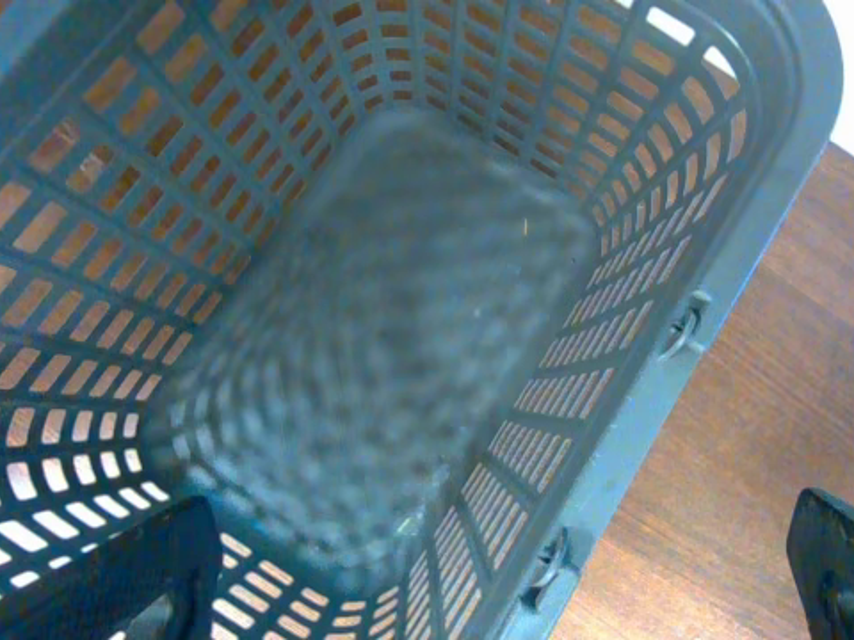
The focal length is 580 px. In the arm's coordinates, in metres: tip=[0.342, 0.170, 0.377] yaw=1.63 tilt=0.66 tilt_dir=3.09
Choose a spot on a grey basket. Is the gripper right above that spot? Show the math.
Grey basket: at (148, 118)
Going straight down, the gripper lands at: (469, 457)
Error right in the image ≈ -0.172 m
Error up in the image ≈ 0.173 m
Image right, in the arm's axes = (cos(yaw), sin(yaw)) = (cos(1.63), sin(1.63)) = (-0.059, 0.998)
Image up, in the arm's axes = (-sin(yaw), cos(yaw)) = (-0.998, -0.059)
Move = error right * image right + error up * image up = -0.172 * (-0.059, 0.998) + 0.173 * (-0.998, -0.059) = (-0.163, -0.182) m
Target = tip + move = (0.342, 0.170) + (-0.163, -0.182) = (0.179, -0.012) m
Distance to move = sqrt((-0.163)^2 + (-0.182)^2) = 0.244 m
Lined up (within 0.02 m)? 0.244 >= 0.02, so no
